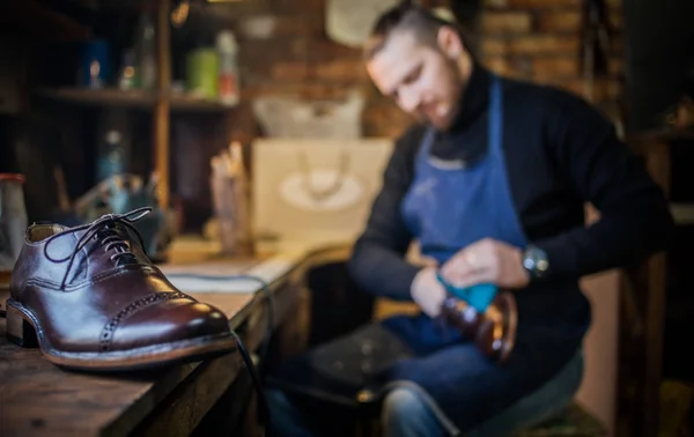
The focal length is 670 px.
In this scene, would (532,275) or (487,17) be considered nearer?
(532,275)

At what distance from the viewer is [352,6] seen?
2686 mm

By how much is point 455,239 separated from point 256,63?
153cm

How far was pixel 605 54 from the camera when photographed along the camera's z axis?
2.55m

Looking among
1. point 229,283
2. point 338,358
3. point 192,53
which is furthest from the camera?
point 192,53

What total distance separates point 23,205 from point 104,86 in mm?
1171

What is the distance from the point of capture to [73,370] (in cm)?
71

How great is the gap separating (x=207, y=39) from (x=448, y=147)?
1.46m

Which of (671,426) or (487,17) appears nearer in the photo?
(671,426)

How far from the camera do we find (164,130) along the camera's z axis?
2.20 meters

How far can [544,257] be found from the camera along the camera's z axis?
4.48ft

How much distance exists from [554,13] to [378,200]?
4.40 feet

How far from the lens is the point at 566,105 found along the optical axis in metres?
1.51

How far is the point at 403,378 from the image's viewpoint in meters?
1.28

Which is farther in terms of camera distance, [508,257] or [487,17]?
[487,17]

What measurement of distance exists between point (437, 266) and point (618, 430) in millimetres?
1110

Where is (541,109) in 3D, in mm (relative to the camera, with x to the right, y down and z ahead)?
(443, -248, 1516)

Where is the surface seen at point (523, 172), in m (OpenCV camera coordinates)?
(0.40, -0.10, 1.50)

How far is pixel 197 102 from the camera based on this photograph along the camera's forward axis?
7.97 feet

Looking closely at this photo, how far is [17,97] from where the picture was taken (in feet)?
6.19

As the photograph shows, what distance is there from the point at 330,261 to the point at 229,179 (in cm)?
83

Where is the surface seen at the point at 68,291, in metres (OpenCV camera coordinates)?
(-0.30, 0.08, 0.72)

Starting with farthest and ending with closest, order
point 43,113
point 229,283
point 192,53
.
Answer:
point 192,53 > point 43,113 > point 229,283
